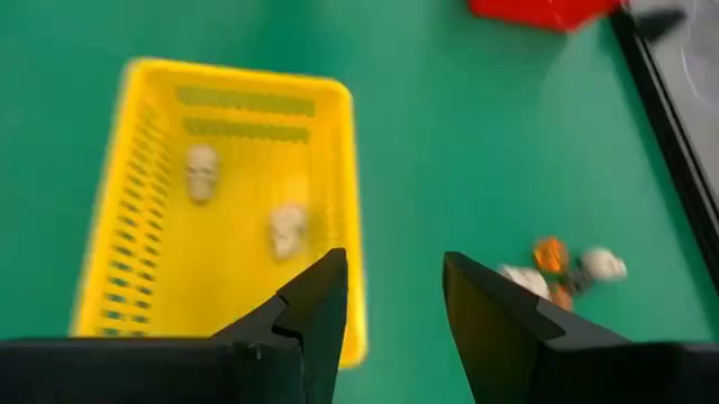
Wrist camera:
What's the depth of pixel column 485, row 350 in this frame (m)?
approximately 0.075 metres

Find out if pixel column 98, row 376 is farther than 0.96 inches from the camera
yes

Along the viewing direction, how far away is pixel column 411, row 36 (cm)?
approximately 32.9 centimetres

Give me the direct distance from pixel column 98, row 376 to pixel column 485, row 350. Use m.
approximately 0.066 metres

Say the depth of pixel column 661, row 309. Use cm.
approximately 29.4 centimetres

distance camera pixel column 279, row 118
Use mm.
approximately 229 millimetres

